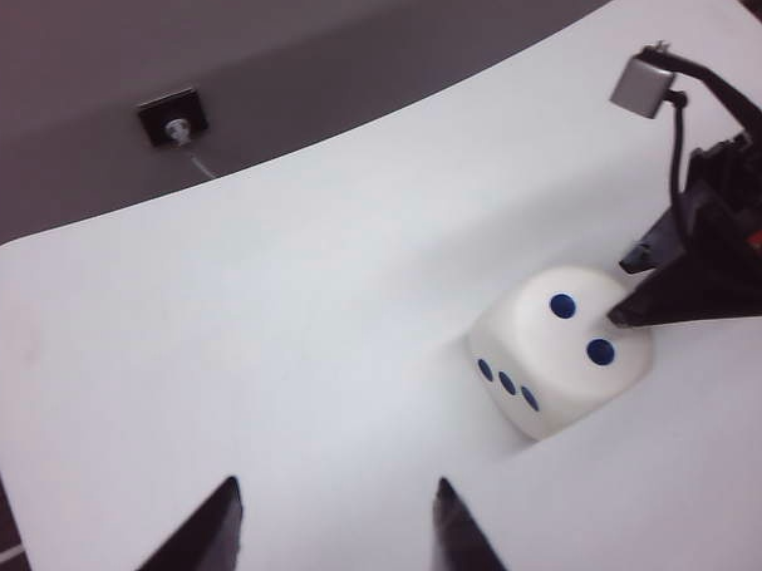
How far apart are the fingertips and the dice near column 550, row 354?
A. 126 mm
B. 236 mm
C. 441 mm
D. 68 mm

B. 236 mm

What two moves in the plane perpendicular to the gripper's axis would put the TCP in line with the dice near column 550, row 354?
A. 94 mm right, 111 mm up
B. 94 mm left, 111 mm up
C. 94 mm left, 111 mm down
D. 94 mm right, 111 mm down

D. 94 mm right, 111 mm down

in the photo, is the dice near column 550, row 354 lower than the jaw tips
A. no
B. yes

A. no

